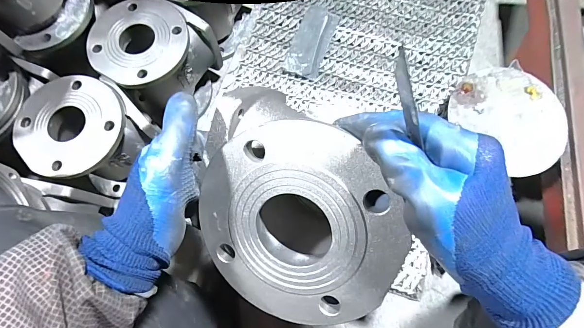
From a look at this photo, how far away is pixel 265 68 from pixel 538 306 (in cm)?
47.4

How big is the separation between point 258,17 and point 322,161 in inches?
16.57

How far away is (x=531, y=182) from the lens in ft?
2.183

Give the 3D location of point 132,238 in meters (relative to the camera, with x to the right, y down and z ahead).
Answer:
(-0.111, 0.052, 0.211)

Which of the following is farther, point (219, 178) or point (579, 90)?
point (579, 90)

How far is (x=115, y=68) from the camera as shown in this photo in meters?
0.536

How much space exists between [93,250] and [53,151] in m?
0.390

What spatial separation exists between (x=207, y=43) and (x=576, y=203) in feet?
2.394

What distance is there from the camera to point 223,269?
0.290m

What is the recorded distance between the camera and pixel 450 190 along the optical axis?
0.567 ft

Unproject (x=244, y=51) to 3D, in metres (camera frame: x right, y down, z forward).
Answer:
(-0.084, -0.193, 0.543)

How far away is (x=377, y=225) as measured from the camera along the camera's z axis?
9.29 inches

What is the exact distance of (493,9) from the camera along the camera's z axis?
2.613 feet

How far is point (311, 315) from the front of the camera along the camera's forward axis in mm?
271

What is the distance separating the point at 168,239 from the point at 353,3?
523mm

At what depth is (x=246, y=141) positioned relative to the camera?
9.99 inches

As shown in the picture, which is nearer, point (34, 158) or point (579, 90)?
point (34, 158)

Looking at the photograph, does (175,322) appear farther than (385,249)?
Yes

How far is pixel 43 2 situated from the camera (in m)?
0.491

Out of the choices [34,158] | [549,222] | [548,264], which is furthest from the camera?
[549,222]

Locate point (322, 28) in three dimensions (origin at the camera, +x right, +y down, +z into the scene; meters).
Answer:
(0.051, -0.227, 0.538)

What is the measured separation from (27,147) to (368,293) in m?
0.560

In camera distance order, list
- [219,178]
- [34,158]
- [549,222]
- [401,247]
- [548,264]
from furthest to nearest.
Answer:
[549,222] > [34,158] > [219,178] > [401,247] > [548,264]
